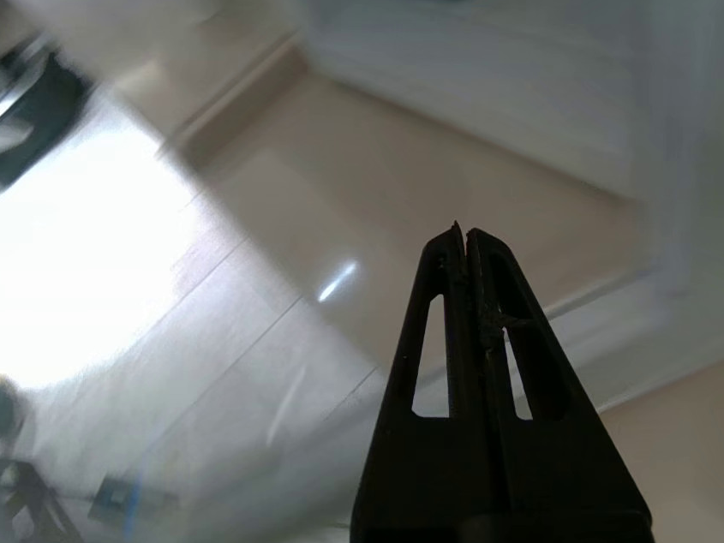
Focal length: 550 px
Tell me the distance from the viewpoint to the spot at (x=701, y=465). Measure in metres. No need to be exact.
0.24 metres

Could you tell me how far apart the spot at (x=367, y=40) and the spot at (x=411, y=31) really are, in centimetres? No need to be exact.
4 centimetres

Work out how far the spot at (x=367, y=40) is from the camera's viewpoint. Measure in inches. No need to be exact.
17 inches

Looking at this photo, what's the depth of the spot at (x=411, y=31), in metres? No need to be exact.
0.40 metres

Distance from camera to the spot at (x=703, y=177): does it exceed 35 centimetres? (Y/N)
N

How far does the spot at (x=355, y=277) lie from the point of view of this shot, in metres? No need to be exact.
0.38 metres

